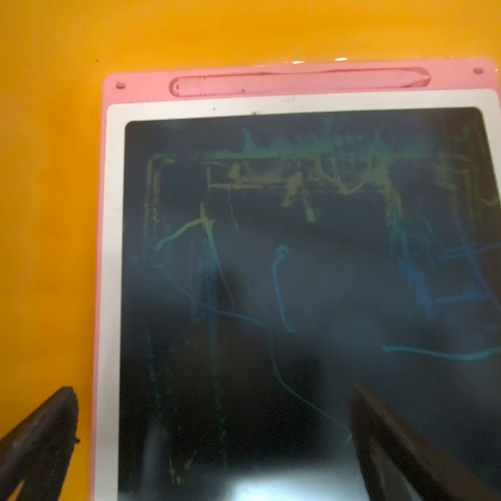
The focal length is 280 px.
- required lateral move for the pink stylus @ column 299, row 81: right
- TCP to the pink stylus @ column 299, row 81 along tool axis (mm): 89
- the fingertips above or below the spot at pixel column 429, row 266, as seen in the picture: below
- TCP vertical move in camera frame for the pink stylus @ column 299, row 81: up
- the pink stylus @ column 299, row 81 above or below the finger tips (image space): above
